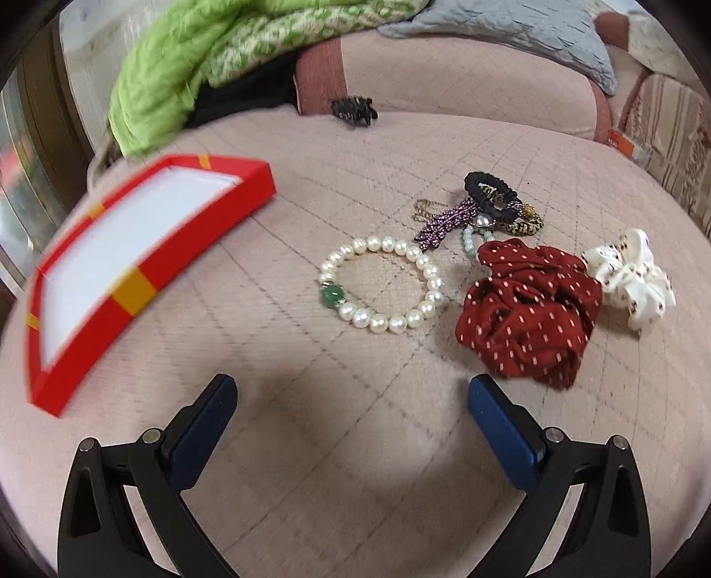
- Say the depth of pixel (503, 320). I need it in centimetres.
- About 9.9 centimeters.
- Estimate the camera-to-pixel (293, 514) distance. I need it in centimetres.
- Maybe 7.8 centimeters.
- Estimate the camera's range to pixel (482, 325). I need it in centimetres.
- I'd estimate 10.1 centimeters.
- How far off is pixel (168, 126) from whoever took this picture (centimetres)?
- Roughly 38.3 centimeters from the viewpoint.
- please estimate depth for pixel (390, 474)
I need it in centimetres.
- Somewhere near 8.8 centimeters.
